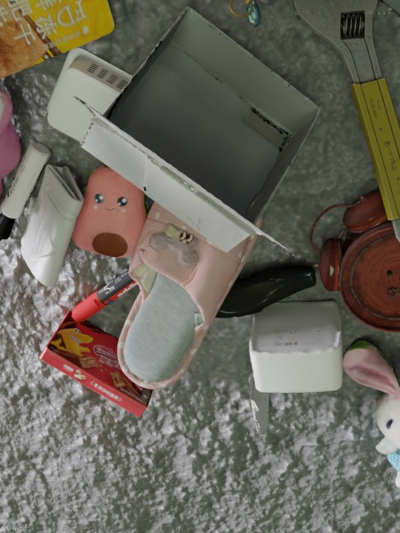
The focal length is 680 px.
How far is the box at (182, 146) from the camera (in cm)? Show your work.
Endpoints: (58, 80), (287, 250)
Physical size ~ 22.0 cm
Size in the image = sqrt((287 - 58)**2 + (250 - 80)**2) = 285 px
Depth = focal length * physical size / size in the image = 680 * 22.0 / 285 = 52.5 cm
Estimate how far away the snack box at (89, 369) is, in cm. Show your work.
Endpoints: (52, 335), (151, 395)
Physical size ~ 13.5 cm
Size in the image = sqrt((151 - 52)**2 + (395 - 335)**2) = 116 px
Depth = focal length * physical size / size in the image = 680 * 13.5 / 116 = 79.1 cm
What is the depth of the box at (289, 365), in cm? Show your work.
Endpoints: (266, 308), (266, 433)
Physical size ~ 13.9 cm
Size in the image = 433 - 308 = 125 px
Depth = focal length * physical size / size in the image = 680 * 13.9 / 125 = 75.6 cm
